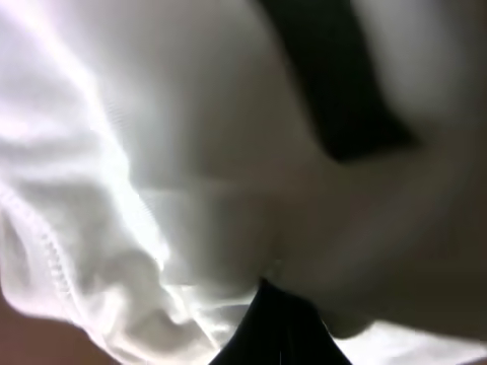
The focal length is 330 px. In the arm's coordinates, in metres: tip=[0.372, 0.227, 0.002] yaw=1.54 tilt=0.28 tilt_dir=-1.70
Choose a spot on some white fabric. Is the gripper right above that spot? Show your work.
White fabric: pixel (155, 189)
Where the gripper would land: (300, 256)
Error right in the picture ≈ -0.056 m
Error up in the picture ≈ 0.018 m
Picture right, in the arm's axes = (cos(yaw), sin(yaw)) = (cos(1.54), sin(1.54)) = (0.031, 1.000)
Picture up, in the arm's axes = (-sin(yaw), cos(yaw)) = (-1.000, 0.031)
Move = error right × picture right + error up × picture up = -0.056 × (0.031, 1.000) + 0.018 × (-1.000, 0.031) = (-0.020, -0.055) m
New position = tip + move = (0.372, 0.227) + (-0.020, -0.055) = (0.352, 0.172) m
Length of the move = √((-0.020)² + (-0.055)²) = 0.059 m
Lined up (within 0.02 m)? 0.059 ≥ 0.02, so no
